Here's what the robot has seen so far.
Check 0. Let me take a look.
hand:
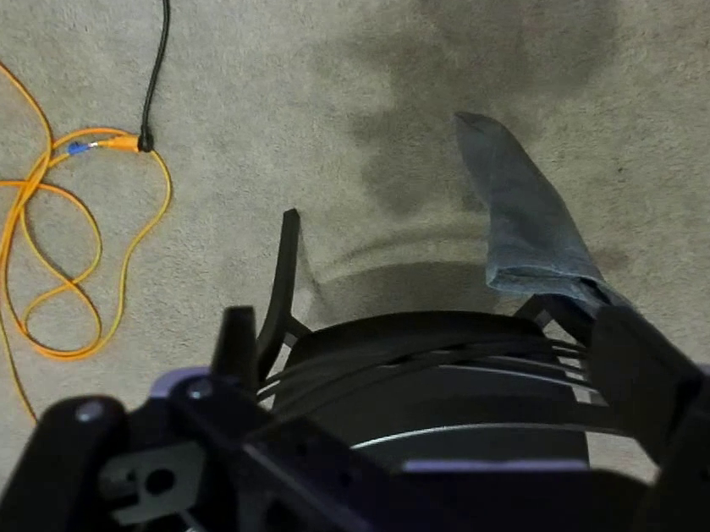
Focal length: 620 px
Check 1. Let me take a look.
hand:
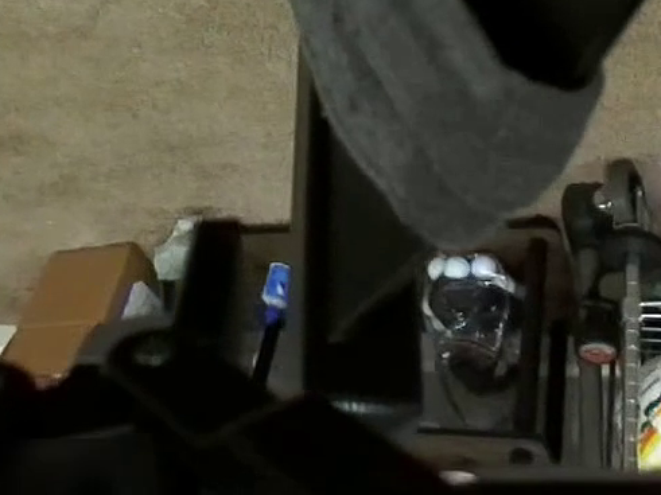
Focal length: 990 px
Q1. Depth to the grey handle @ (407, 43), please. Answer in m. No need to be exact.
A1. 0.16 m.

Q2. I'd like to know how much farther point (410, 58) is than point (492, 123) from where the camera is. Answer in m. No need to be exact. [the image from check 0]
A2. 0.30 m.

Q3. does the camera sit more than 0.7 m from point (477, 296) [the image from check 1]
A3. Yes.

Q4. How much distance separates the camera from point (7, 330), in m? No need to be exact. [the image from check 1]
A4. 2.32 m.

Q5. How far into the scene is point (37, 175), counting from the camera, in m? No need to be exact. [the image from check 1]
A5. 1.78 m.

